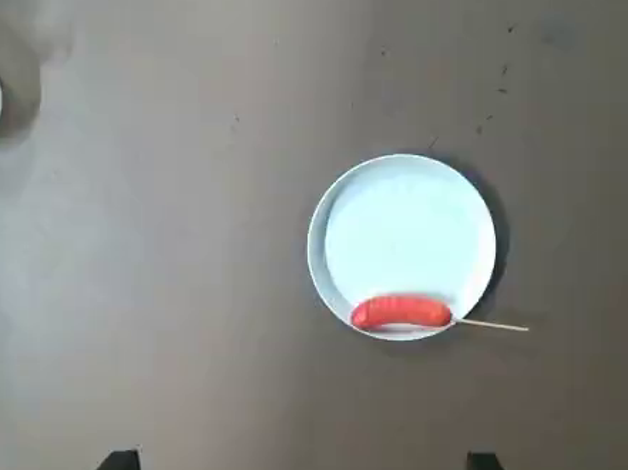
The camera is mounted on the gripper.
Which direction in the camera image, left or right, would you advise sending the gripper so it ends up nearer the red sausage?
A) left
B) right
B
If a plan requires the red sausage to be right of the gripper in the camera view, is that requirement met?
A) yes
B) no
A
